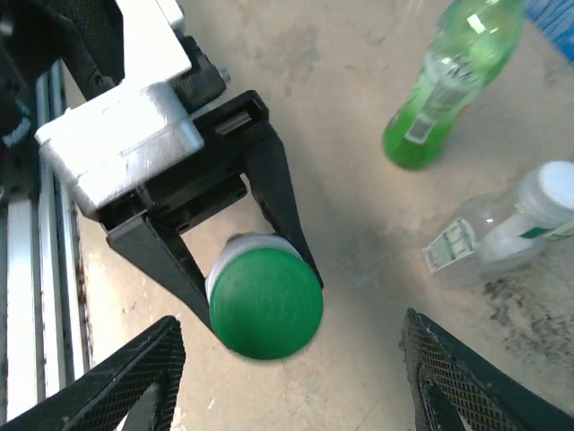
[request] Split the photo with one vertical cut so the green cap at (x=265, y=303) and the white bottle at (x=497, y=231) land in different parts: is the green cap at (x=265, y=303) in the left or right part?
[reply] Left
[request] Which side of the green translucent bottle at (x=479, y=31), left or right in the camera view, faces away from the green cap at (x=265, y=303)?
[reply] Right
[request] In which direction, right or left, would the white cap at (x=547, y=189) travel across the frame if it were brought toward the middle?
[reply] Left
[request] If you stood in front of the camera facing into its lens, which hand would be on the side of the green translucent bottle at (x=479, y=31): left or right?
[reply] Left
